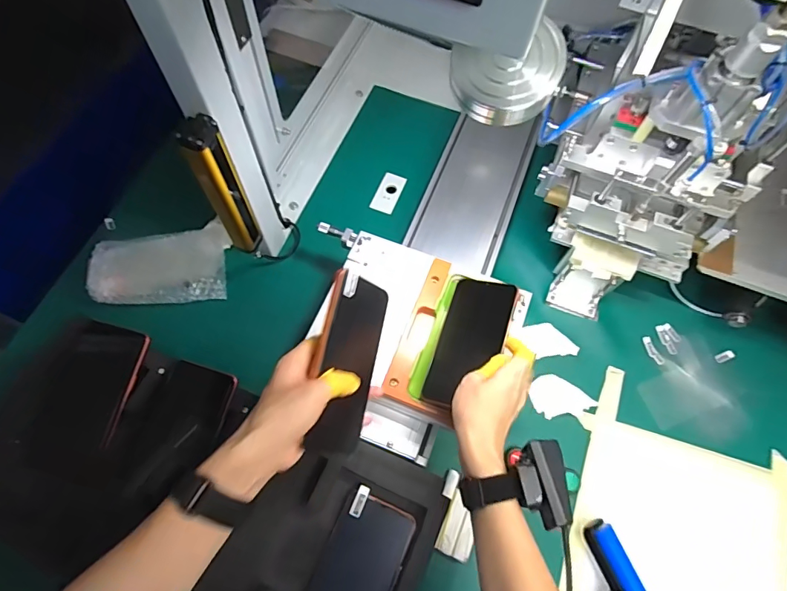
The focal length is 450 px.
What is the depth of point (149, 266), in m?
0.67
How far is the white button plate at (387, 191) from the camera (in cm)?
77.8
